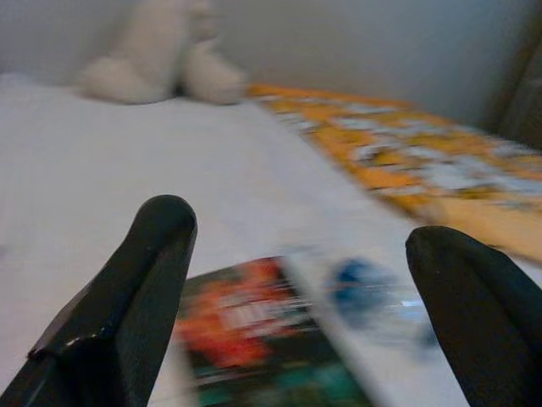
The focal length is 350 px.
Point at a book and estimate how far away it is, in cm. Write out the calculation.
Location: (257, 347)
Opposite edges: (193, 373), (319, 328)
Apparent size = √((319 − 193)² + (373 − 328)²) = 134 px
Real size ≈ 12.3 cm
Depth = focal length × real size ÷ apparent size = 350 × 12.3 ÷ 134 = 32.1 cm
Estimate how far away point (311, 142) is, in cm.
85.6
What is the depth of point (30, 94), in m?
0.88
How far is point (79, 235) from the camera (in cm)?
42.8
